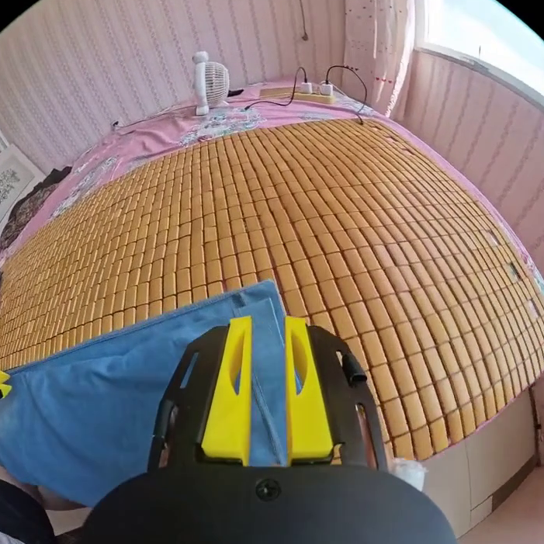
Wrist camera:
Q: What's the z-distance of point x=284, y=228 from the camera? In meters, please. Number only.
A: 0.333
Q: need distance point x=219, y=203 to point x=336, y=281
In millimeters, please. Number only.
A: 255
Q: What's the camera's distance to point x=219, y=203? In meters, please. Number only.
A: 0.392
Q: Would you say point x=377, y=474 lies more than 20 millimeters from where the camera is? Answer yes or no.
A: Yes.
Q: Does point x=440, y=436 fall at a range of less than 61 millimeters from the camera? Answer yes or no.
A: No.
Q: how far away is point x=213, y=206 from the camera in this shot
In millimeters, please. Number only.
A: 390
